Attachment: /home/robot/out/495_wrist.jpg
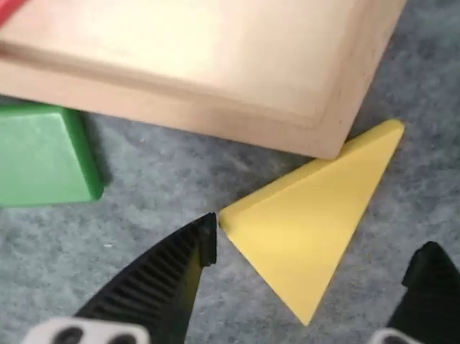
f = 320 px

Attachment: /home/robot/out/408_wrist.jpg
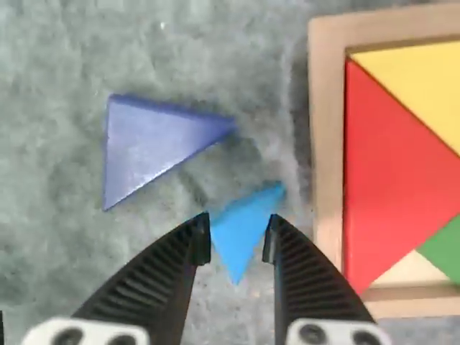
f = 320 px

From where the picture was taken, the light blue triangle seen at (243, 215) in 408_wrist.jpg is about 12.7 cm away.
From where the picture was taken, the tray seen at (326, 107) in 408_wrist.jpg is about 11.1 cm away.
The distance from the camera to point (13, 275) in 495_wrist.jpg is 14.3 cm.
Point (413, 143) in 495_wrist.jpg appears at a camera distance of 10.9 cm.
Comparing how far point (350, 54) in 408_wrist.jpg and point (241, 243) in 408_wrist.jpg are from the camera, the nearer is point (350, 54) in 408_wrist.jpg.
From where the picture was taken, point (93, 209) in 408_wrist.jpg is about 14.0 cm away.
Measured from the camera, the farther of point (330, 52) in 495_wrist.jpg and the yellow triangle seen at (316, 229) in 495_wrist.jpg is the yellow triangle seen at (316, 229) in 495_wrist.jpg.
